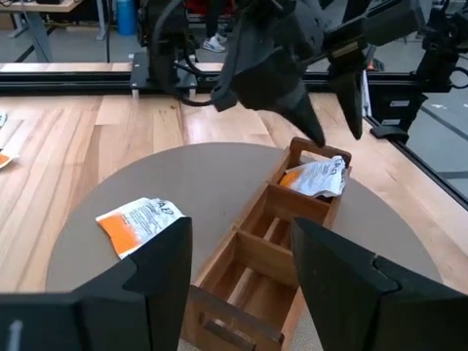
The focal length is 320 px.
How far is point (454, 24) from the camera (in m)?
0.622
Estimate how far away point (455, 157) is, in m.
2.117
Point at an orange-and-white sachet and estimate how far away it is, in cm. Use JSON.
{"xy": [139, 218], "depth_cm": 33.3}
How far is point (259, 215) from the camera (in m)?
0.330
